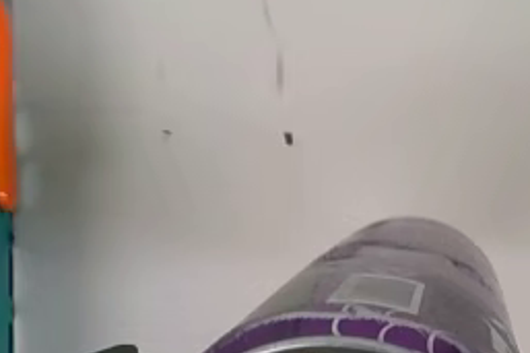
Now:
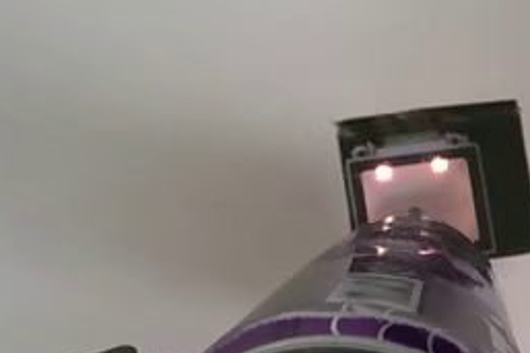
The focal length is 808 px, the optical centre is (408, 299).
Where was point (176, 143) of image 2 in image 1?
out of view
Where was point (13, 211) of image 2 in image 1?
out of view
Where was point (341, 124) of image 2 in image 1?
out of view
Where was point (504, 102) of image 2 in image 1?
out of view
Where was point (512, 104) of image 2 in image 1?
out of view
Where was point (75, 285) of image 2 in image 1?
out of view
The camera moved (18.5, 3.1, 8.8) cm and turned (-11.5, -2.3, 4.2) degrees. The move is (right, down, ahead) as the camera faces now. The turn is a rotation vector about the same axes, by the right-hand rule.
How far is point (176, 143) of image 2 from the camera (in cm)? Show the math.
In image 1: out of view, so can't triangulate
Estimated depth ≈ 29.7 cm
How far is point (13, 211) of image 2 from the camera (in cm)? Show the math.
In image 1: out of view, so can't triangulate
Estimated depth ≈ 29.0 cm
